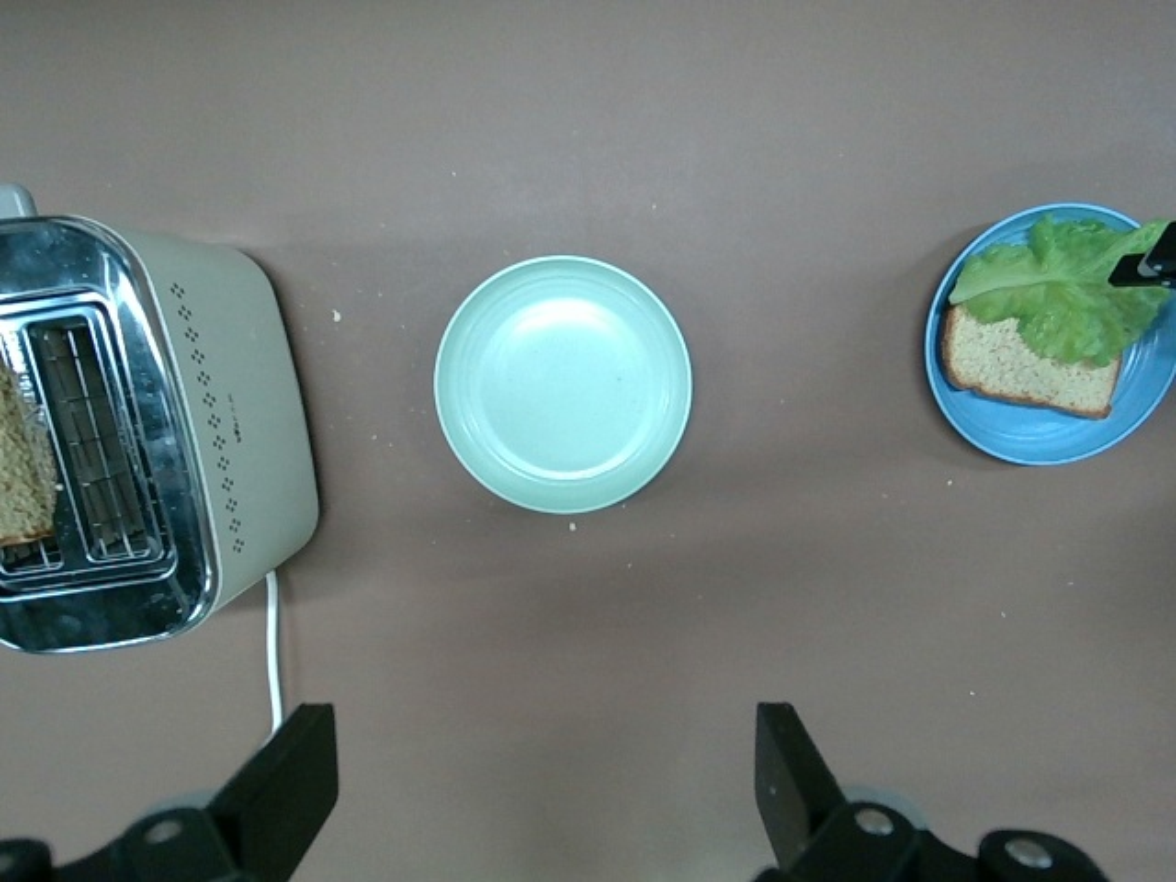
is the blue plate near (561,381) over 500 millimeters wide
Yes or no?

no

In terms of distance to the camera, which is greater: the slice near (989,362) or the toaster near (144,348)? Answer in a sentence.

Between the slice near (989,362) and the toaster near (144,348), the more distant from the lens is the slice.

